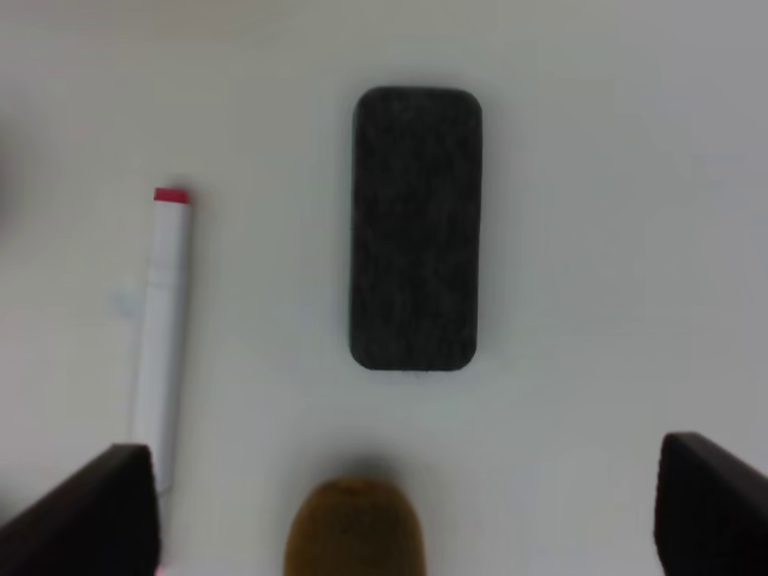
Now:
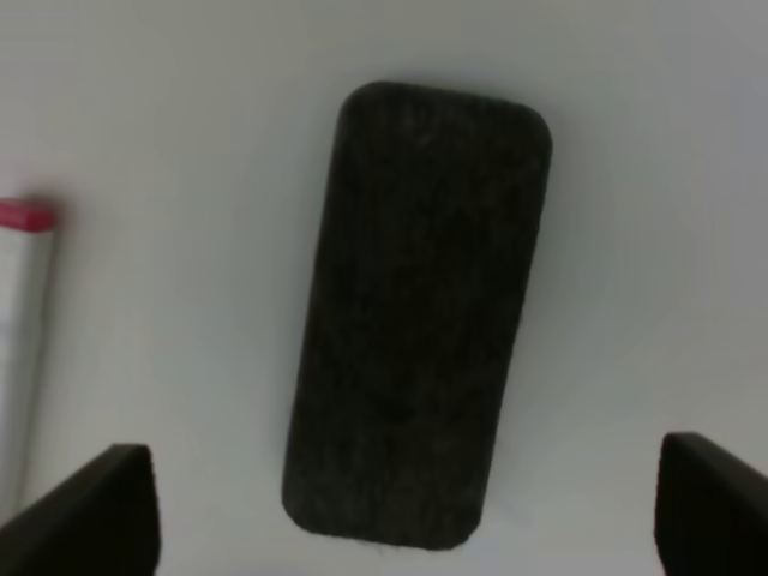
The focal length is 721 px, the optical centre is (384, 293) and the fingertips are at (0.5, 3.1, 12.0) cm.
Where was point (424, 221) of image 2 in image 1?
[415, 164]
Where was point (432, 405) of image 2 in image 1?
[436, 277]
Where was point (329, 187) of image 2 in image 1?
[353, 150]
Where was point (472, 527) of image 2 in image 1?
[471, 352]
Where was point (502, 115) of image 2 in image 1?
[448, 96]
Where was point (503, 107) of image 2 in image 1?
[448, 92]
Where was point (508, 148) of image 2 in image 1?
[455, 114]
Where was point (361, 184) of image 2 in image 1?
[372, 144]
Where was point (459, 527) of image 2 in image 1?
[463, 353]
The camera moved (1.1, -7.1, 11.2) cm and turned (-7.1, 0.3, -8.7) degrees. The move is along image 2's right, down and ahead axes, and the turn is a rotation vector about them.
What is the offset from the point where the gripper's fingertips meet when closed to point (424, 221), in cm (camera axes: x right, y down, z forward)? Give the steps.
In image 1: (415, 164)
Lens distortion: small
Without the rotation = (415, 164) rotated by (7.1, -0.3, 8.7) degrees = (439, 76)
Shift in y = 76 − 221 = -145 px
Pixels from centre = 76 − 293 = -217 px
Depth = (focal length × move down − pixels from centre × move ahead) ÷ shift = (721 × (-7.1) − (-217) × 11.2) ÷ (-145) = (-5119.1 − (-2430.4)) ÷ (-145) = -2688.7 ÷ (-145) = 18.5 cm
Right of the camera = (x − centre x) × depth ÷ focal length = (424 − 384) × 18.5 ÷ 721 = 1.0 cm
Down from the camera = (y − centre y) × depth ÷ focal length = (221 − 293) × 18.5 ÷ 721 = -1.8 cm
Offset = (right, down, depth) − fingertips = (1.0, -1.8, 18.5) − (0.5, 3.1, 12.0) = (0.5, -4.9, 6.5) cm
If I closed now, would that point be between the fingertips? no
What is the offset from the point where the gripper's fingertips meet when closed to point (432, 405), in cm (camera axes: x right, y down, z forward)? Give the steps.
In image 1: (436, 277)
Lens distortion: small
Without the rotation = (436, 277) rotated by (7.1, -0.3, 8.7) degrees = (441, 195)
Shift in y = 195 − 405 = -210 px
Pixels from centre = 195 − 293 = -98 px
Depth = (focal length × move down − pixels from centre × move ahead) ÷ shift = (721 × (-7.1) − (-98) × 11.2) ÷ (-210) = (-5119.1 − (-1097.6)) ÷ (-210) = -4021.5 ÷ (-210) = 19.1 cm
Right of the camera = (x − centre x) × depth ÷ focal length = (432 − 384) × 19.1 ÷ 721 = 1.3 cm
Down from the camera = (y − centre y) × depth ÷ focal length = (405 − 293) × 19.1 ÷ 721 = 3.0 cm
Offset = (right, down, depth) − fingertips = (1.3, 3.0, 19.1) − (0.5, 3.1, 12.0) = (0.8, -0.1, 7.1) cm
If I closed now, would that point be between the fingertips? no
